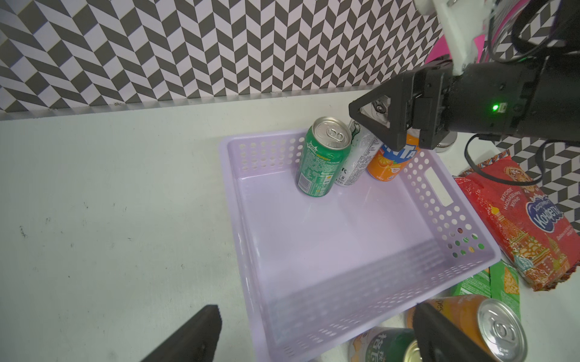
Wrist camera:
<question>After a vertical cut through the gripper's center, which piece, right or left, should I keep to hold on to the orange can @ (392, 160)?</question>
<answer>right</answer>
<question>To centre the orange can @ (392, 160) in the next shot, should the wrist yaw left or right?</question>
<answer>right</answer>
